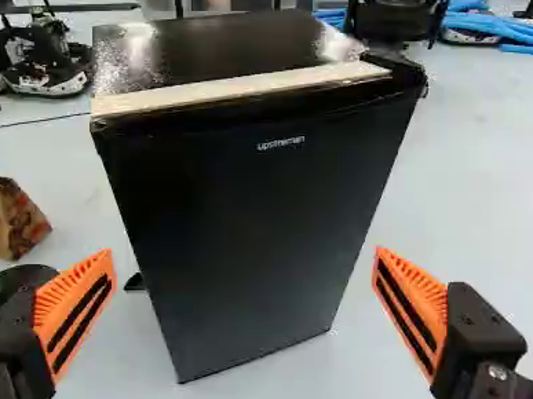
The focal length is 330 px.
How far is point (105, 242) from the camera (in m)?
1.241
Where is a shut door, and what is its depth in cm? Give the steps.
Pixel: (262, 213)
Edge pixels: (135, 254), (390, 165)
Size in pixels = √((390 − 135)² + (254 − 165)²) = 270 px
Real size ≈ 44.1 cm
Depth = focal length × real size / size in pixels = 330 × 44.1 / 270 = 53.9 cm
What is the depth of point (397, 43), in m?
2.037
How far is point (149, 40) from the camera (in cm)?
57.1
